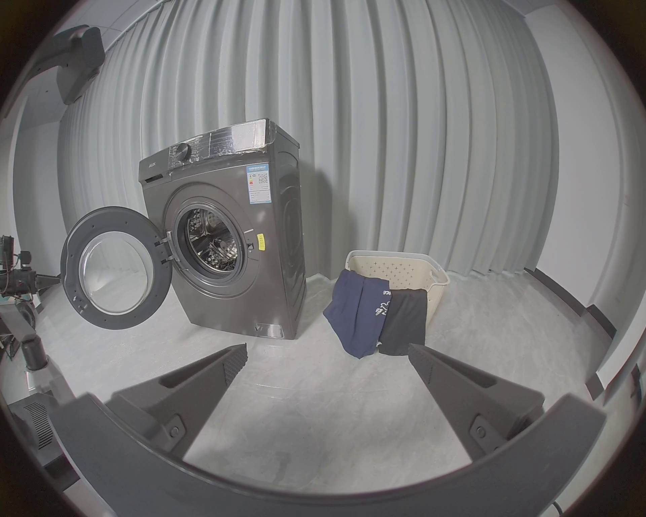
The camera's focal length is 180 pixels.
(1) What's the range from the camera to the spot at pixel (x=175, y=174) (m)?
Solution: 0.44 meters.
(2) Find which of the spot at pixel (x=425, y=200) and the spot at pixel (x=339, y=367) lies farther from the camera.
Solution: The spot at pixel (x=425, y=200).
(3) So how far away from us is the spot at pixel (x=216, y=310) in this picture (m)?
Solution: 0.69 meters.
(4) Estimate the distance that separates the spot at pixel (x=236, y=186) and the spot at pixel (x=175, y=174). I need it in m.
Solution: 0.25 meters.
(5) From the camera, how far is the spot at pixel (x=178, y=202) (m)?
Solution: 0.50 meters.
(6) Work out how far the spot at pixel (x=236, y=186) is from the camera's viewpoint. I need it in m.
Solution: 0.46 meters.
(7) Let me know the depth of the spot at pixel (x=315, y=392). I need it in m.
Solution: 0.53 meters.
